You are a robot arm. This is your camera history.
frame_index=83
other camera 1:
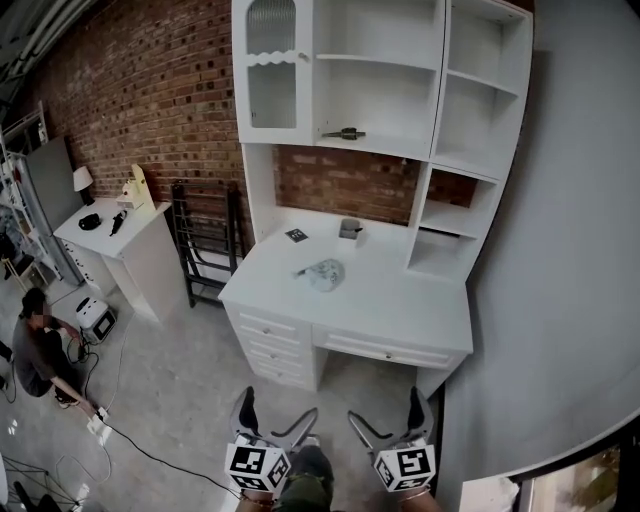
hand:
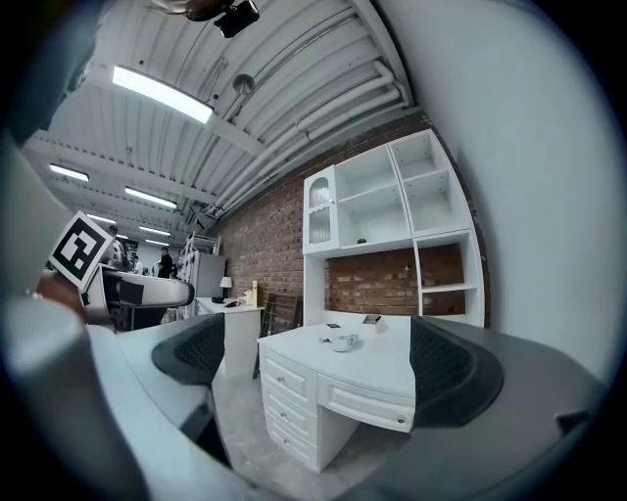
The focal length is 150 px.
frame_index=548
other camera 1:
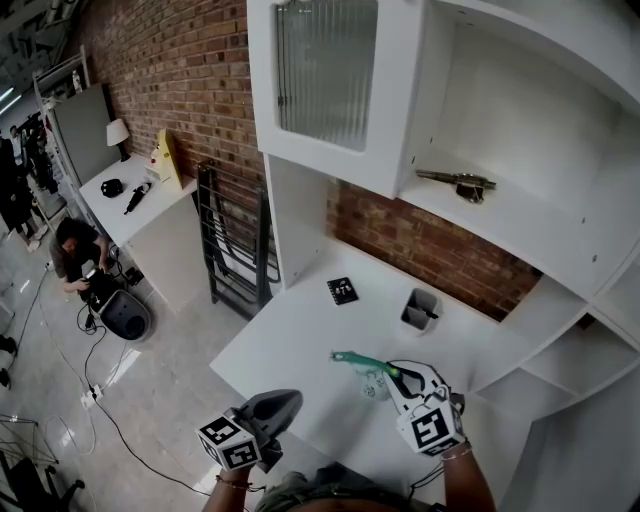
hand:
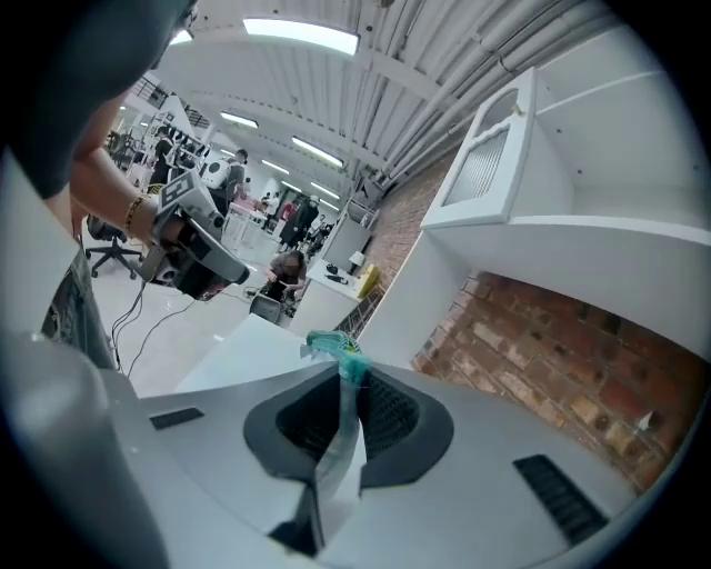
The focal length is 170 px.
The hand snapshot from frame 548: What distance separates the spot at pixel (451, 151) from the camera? approx. 129.8 cm
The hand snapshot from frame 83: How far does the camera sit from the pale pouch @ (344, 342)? approx. 55.6 cm
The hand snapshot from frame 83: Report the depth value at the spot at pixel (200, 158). approx. 187.8 cm
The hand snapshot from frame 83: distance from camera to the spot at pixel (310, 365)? approx. 45.8 cm
